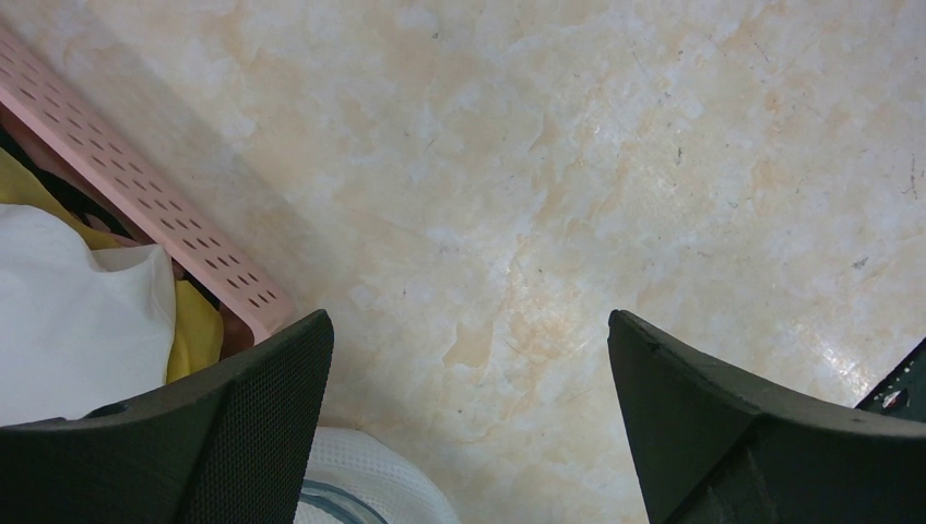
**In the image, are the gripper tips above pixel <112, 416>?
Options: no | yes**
yes

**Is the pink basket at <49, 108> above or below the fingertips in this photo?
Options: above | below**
above

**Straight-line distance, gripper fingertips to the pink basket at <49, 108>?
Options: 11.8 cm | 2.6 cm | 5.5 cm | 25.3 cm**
25.3 cm

